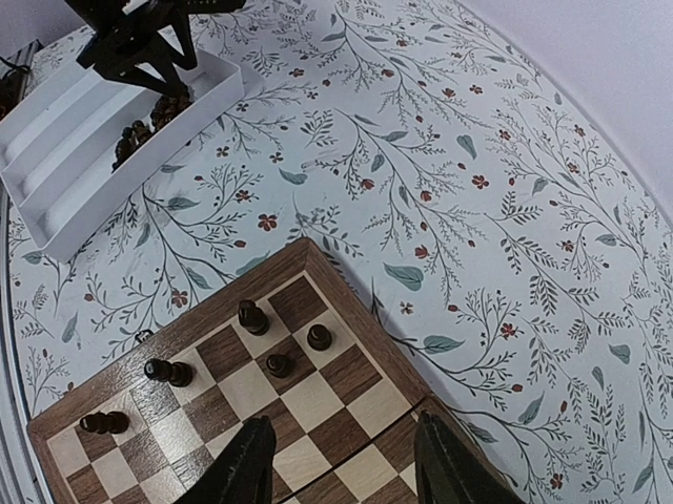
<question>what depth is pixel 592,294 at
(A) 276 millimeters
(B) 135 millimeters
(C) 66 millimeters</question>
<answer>A</answer>
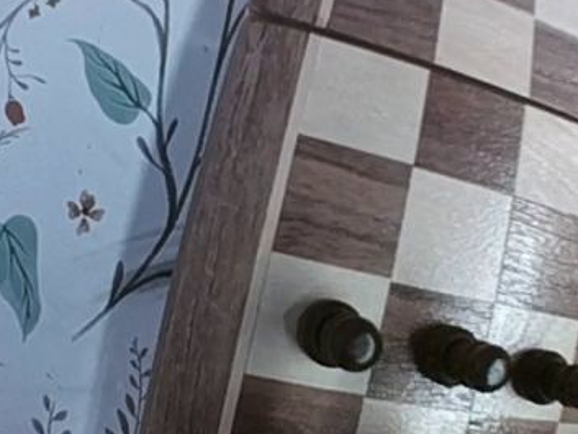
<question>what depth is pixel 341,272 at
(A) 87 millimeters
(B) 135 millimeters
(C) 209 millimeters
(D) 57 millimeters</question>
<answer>B</answer>
